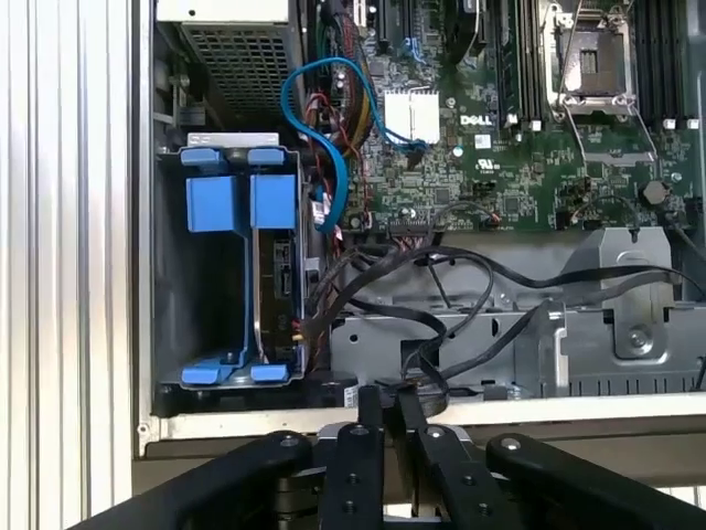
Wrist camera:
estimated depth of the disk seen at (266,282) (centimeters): 21
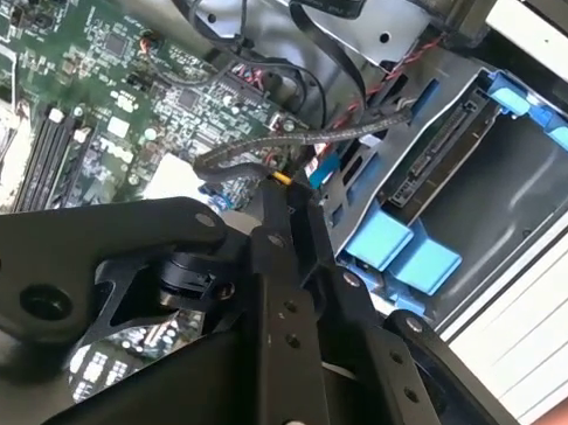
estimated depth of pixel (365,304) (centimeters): 12
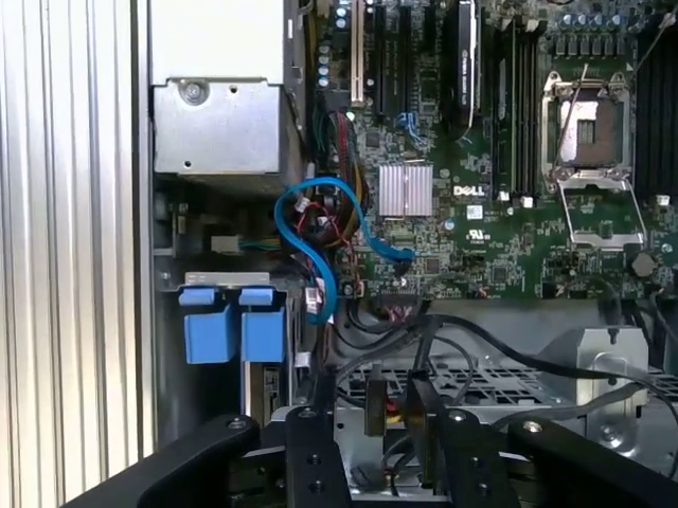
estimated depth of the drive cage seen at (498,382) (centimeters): 33
